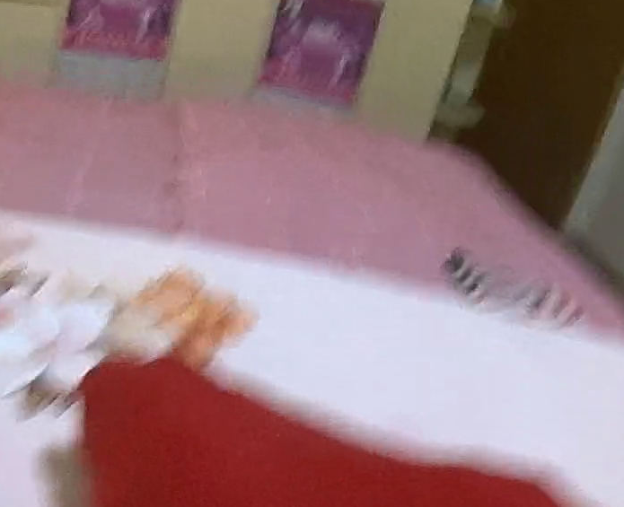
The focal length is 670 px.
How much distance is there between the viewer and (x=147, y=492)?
20.9cm

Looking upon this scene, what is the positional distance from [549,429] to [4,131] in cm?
144.8

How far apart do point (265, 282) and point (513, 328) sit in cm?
20.6

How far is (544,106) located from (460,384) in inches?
126.30

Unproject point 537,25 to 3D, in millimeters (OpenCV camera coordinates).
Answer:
(1120, -1173, 3084)

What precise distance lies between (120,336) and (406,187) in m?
1.37

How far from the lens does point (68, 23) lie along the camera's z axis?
228.5 cm

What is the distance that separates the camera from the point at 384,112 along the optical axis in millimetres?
2730

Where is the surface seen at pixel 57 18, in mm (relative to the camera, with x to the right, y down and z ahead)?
(-886, -916, 2267)

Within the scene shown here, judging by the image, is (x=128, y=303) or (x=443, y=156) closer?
(x=128, y=303)

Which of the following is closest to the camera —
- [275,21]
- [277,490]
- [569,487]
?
[277,490]

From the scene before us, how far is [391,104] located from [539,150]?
110.8 centimetres

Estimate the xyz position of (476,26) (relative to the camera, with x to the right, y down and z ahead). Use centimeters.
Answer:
(79.2, -111.0, 303.1)

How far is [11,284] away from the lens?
364 millimetres

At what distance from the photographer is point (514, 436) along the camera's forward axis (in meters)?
0.39

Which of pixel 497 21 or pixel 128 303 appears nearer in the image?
pixel 128 303

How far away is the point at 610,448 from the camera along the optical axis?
41.4cm

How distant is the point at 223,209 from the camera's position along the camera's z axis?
1188 millimetres

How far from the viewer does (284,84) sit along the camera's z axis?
8.498 feet

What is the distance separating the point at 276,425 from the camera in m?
0.26

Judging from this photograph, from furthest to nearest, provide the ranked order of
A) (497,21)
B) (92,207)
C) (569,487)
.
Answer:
(497,21) → (92,207) → (569,487)

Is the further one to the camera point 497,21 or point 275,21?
point 497,21

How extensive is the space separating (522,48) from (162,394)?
3282mm
